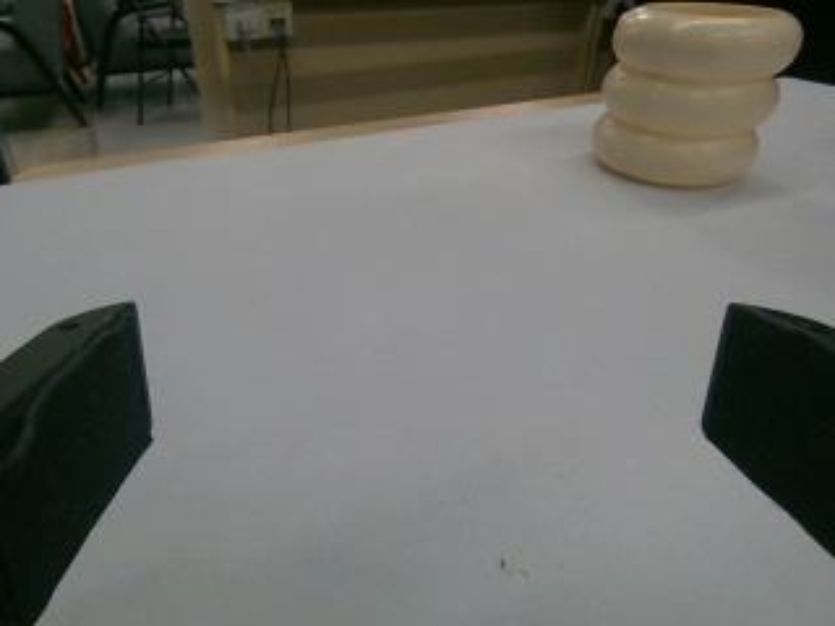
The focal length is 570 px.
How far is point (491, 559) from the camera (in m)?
0.151
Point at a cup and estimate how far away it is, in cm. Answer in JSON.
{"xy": [690, 89], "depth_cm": 33.5}
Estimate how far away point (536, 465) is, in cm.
17.8
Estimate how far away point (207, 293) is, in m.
0.265
